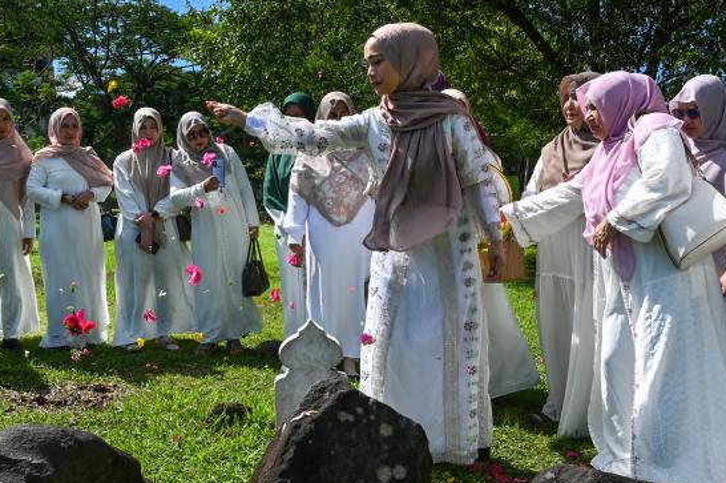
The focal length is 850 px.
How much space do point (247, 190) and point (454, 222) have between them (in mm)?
3937

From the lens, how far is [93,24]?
30.3 metres

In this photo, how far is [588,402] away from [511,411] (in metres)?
0.85

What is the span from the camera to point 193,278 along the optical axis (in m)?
7.65

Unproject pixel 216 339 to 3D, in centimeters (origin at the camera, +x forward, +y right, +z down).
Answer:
(791, -140, 93)

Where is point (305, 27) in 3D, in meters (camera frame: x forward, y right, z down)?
(13.48, -0.92, -3.36)

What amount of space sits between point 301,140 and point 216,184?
3.25m

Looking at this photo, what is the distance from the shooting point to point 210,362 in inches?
287

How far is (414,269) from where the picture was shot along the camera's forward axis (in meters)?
4.63

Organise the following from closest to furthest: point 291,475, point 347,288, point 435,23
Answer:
1. point 291,475
2. point 347,288
3. point 435,23

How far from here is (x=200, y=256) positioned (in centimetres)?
797

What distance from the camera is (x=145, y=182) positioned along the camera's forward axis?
26.1 ft

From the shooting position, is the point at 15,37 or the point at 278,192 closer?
the point at 278,192

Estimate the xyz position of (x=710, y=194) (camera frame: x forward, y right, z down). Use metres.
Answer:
(4.04, 1.60, -0.21)

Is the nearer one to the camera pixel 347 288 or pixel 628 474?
pixel 628 474

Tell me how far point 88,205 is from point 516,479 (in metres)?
5.25

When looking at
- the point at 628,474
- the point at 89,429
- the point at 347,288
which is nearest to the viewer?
the point at 628,474

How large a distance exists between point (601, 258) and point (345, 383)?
1984mm

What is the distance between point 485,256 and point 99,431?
255 cm

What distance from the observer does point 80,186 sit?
805 cm

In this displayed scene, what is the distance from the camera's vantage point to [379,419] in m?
2.86

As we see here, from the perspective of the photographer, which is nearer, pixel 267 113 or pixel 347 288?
pixel 267 113

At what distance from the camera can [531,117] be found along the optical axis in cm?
1403
